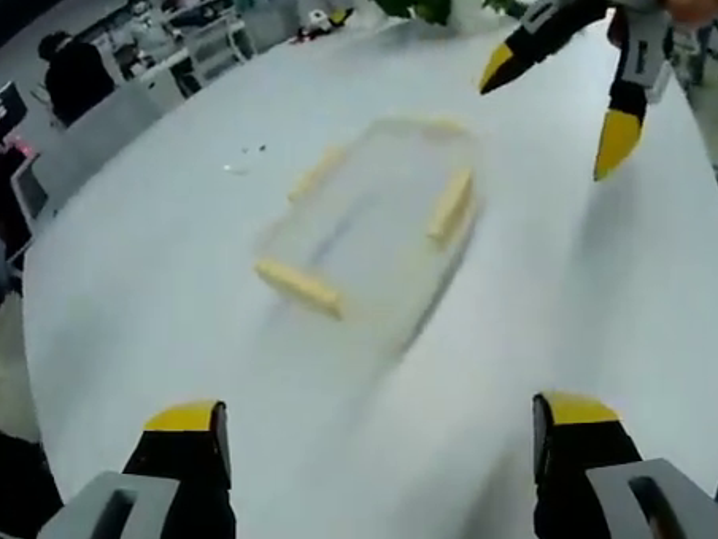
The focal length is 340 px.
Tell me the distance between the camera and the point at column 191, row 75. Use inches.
Close to 86.9 inches.
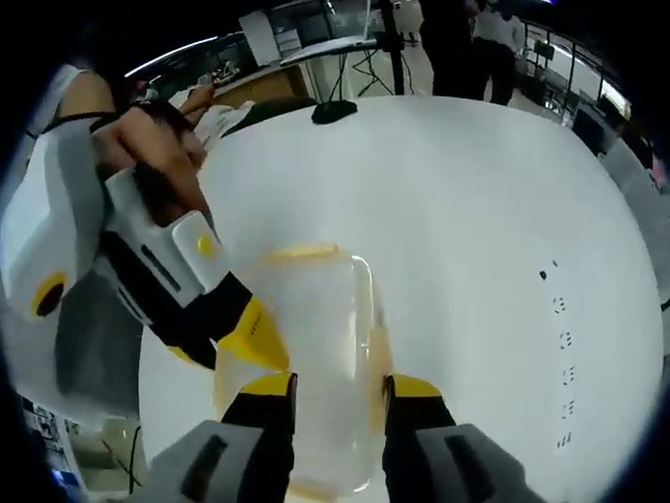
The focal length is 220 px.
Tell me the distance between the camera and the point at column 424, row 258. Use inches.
Close to 8.6 inches.
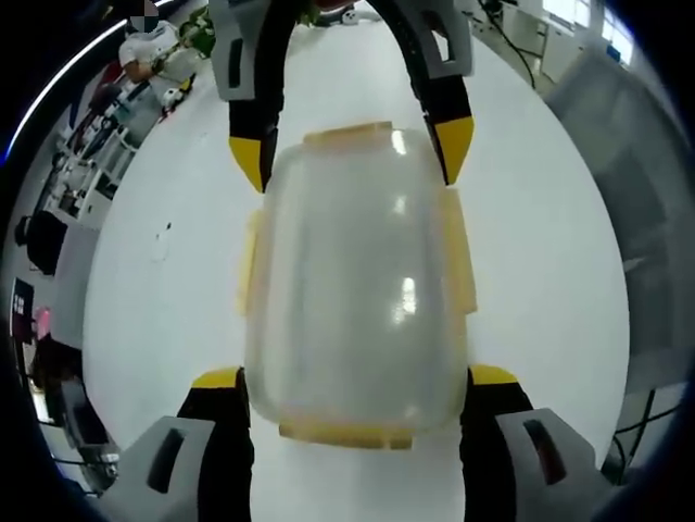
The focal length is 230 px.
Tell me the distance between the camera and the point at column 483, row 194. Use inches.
Close to 7.1 inches.
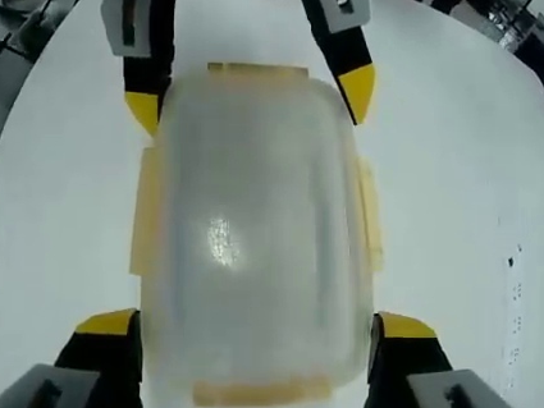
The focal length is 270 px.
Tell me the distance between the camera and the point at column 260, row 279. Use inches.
Close to 5.6 inches.
